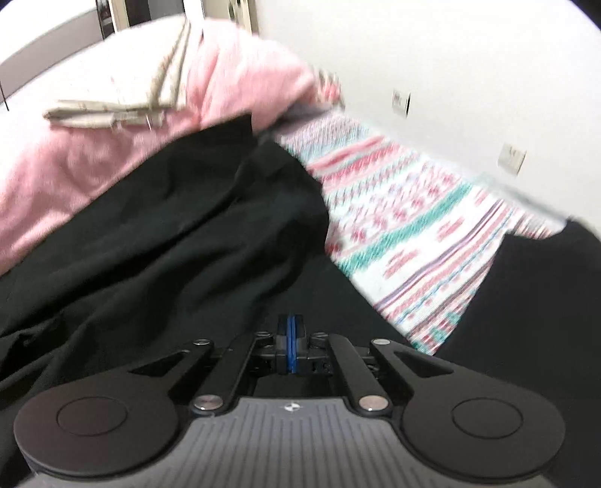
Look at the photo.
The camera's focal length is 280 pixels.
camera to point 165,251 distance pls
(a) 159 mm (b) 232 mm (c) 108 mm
b

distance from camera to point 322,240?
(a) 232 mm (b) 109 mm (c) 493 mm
a

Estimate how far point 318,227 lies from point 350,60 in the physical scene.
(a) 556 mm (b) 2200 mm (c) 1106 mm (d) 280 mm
c

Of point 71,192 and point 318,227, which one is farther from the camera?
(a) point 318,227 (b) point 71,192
b

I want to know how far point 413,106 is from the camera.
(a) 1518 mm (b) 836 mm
b

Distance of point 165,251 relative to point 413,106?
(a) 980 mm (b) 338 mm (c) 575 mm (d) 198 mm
a

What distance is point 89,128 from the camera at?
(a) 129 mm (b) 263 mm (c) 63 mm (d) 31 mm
b

